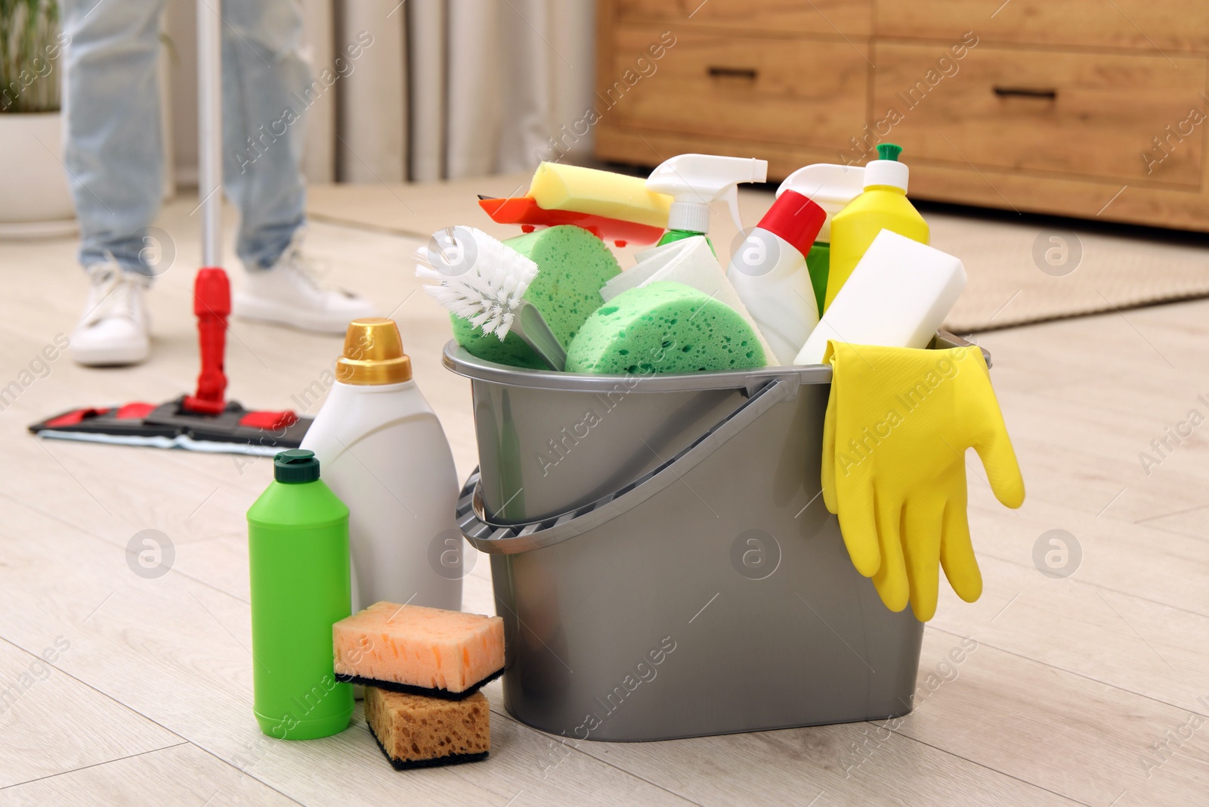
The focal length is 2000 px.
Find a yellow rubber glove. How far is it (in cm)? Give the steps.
Location: (912, 466)
Endpoints: (902, 347), (922, 621)
Size in pixels = sqrt((922 - 902)**2 + (621 - 347)**2) = 275 px
True size ~ 17.8 cm
Distance from the camera = focal length * true size / size in pixels = 2000 * 17.8 / 275 = 129.5 cm
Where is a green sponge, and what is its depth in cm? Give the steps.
Location: (664, 334)
Endpoints: (574, 339), (753, 332)
Size in pixels = sqrt((753 - 574)**2 + (339 - 332)**2) = 179 px
True size ~ 11.6 cm
Distance from the camera = focal length * true size / size in pixels = 2000 * 11.6 / 179 = 129.6 cm
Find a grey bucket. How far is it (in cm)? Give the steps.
Location: (672, 554)
Endpoints: (444, 358), (908, 710)
Size in pixels = sqrt((908 - 444)**2 + (710 - 358)**2) = 582 px
True size ~ 38.9 cm
Distance from the camera = focal length * true size / size in pixels = 2000 * 38.9 / 582 = 133.7 cm
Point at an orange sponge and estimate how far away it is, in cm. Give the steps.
Location: (418, 650)
Endpoints: (332, 645), (503, 653)
Size in pixels = sqrt((503 - 332)**2 + (653 - 645)**2) = 171 px
True size ~ 11.3 cm
Distance from the camera = focal length * true size / size in pixels = 2000 * 11.3 / 171 = 132.2 cm
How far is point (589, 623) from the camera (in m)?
1.34
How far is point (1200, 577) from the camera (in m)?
1.64
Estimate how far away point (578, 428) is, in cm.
129.9
